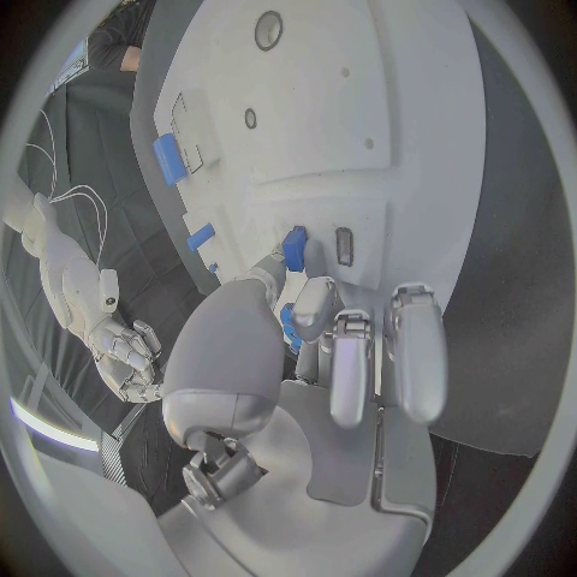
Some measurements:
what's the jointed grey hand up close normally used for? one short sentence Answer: it's used for grasping and handling objects.
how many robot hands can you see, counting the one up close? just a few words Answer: two robot hands
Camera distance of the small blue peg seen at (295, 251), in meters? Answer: 0.110 m
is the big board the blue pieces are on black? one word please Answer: no
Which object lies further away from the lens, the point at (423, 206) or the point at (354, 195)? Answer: the point at (354, 195)
